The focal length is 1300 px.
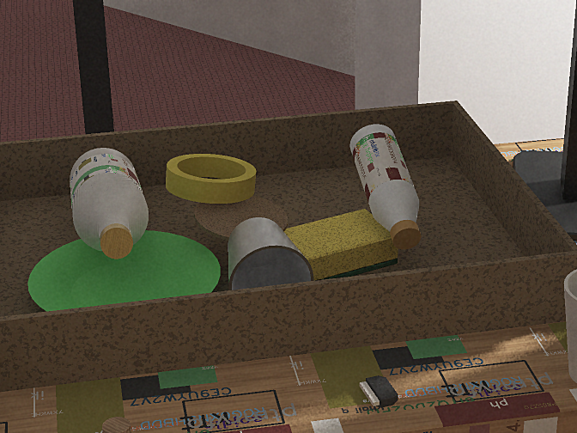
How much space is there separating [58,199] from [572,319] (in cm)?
65.6

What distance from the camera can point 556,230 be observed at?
129.6cm

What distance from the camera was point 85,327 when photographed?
1.181 metres

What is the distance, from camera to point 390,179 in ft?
4.489

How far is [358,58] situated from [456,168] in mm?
1094

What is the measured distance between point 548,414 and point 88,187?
0.501 m

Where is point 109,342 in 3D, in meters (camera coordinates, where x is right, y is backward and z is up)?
(-0.164, -1.193, -0.115)

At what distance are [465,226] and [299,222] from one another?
18.8 centimetres

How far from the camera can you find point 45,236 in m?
1.454

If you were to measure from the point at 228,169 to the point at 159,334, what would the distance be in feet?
1.049

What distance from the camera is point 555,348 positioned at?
4.074 feet

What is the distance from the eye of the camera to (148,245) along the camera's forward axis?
1.407 metres

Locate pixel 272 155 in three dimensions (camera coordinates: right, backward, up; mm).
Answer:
(-19, -1578, 73)

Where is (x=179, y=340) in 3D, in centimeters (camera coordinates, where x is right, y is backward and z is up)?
(-10.1, -120.7, -11.5)

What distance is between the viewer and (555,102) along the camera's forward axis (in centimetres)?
226.8

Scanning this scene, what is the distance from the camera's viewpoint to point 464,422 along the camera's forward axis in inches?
44.93

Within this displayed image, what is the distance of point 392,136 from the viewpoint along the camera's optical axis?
143.6 centimetres
